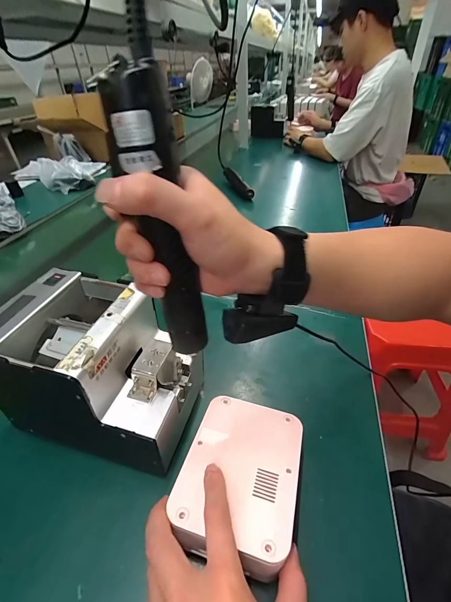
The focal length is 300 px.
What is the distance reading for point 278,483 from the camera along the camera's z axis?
0.252 metres

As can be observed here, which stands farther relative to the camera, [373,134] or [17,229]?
[373,134]

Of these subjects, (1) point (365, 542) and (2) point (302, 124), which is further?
(2) point (302, 124)

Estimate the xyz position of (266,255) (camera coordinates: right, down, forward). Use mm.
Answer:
(30, -33, 217)

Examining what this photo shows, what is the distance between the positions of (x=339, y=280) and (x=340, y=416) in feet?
0.601

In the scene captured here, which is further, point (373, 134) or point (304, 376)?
point (373, 134)

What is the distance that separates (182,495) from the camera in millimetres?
242

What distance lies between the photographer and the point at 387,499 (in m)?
0.282

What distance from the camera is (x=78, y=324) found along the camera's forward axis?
29.1cm

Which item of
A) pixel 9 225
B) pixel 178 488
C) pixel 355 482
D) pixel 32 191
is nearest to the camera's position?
pixel 178 488

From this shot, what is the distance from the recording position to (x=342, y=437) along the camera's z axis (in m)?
0.334

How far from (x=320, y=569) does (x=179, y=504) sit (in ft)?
0.428

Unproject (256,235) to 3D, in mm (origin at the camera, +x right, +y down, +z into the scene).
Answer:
(22, -47, 212)

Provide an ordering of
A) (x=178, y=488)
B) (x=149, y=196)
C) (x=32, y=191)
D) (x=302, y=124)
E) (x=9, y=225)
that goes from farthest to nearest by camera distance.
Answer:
1. (x=302, y=124)
2. (x=32, y=191)
3. (x=9, y=225)
4. (x=178, y=488)
5. (x=149, y=196)

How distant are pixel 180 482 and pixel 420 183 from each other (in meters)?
2.563

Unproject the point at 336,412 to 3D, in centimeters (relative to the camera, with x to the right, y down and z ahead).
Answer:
(13.4, 13.5, 35.9)

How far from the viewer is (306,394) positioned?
38.1 centimetres

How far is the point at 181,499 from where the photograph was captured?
239 mm

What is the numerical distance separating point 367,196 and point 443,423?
95.8cm

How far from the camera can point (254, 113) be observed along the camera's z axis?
1701mm

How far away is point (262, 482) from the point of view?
9.94 inches

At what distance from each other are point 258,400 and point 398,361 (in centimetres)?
61.6

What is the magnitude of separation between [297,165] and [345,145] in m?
0.212
